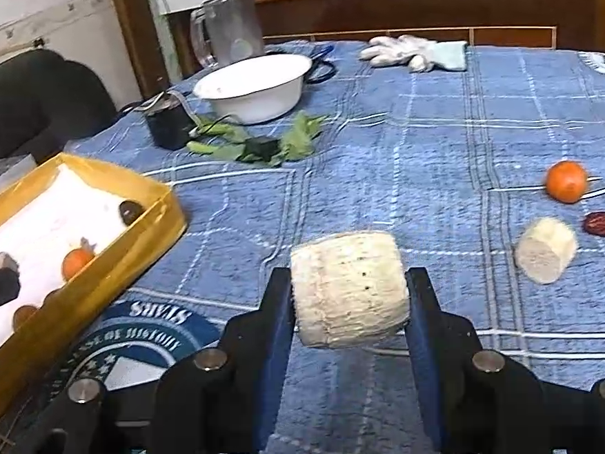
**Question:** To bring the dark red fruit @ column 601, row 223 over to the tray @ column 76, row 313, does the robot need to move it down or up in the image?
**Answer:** Down

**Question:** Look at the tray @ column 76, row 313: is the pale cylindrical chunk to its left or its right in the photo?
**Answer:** Right

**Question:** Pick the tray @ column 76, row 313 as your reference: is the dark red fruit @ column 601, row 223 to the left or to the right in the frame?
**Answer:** Right

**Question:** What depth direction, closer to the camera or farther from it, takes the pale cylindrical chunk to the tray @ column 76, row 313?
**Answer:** Farther

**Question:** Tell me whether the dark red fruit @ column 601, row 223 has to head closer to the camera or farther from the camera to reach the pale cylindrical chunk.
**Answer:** Closer

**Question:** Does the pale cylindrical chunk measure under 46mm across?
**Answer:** Yes

